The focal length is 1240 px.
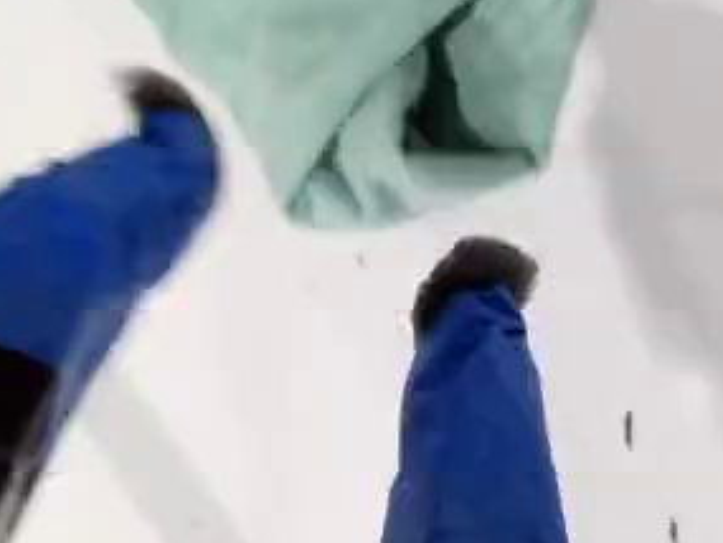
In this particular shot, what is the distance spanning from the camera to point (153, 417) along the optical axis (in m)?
0.449

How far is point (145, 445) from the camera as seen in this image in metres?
0.451

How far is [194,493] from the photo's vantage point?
439mm

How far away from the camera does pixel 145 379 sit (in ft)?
1.472

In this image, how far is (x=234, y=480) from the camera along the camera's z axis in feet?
1.401

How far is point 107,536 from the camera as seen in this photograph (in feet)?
1.526
